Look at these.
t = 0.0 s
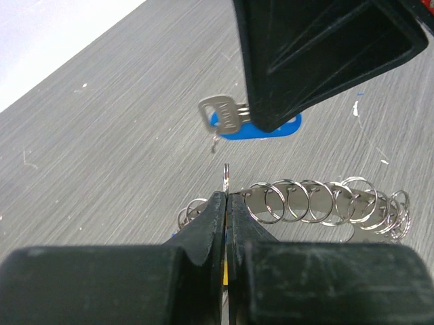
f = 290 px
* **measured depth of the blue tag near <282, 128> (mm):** 150
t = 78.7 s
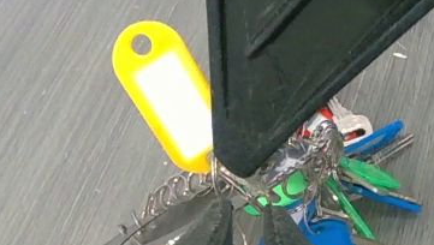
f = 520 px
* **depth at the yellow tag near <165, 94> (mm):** 156
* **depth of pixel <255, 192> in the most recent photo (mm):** 162
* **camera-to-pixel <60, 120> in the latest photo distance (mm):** 410
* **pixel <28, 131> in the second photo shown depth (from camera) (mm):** 418
